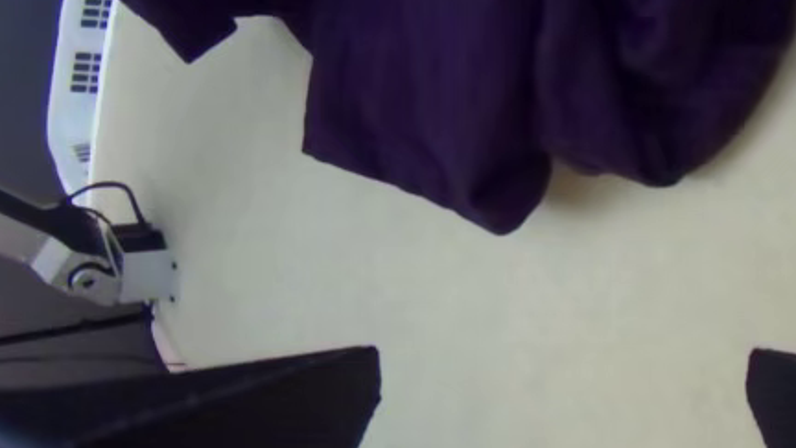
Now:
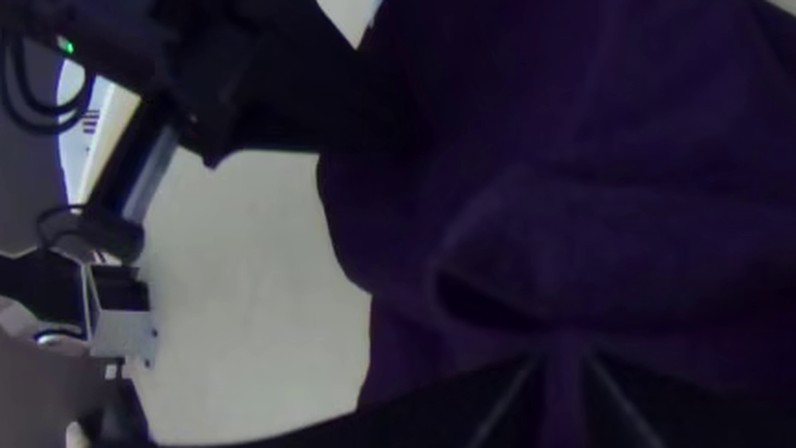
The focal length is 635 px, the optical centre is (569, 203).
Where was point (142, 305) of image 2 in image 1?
[160, 246]
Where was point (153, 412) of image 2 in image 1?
[184, 342]
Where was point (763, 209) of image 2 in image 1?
out of view
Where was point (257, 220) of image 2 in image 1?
[241, 109]
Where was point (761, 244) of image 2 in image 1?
out of view
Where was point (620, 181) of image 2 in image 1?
out of view
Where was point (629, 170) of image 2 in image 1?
out of view
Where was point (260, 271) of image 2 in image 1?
[250, 146]
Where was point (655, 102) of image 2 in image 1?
out of view
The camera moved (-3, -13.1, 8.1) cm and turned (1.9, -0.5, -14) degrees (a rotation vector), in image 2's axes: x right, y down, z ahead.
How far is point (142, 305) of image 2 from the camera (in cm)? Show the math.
Match in image 1: (160, 246)
Lens distortion: too large to triangulate
Estimated depth ≈ 46.8 cm
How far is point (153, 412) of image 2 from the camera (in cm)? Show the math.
Match in image 1: (184, 342)
Lens distortion: too large to triangulate
Estimated depth ≈ 47.0 cm
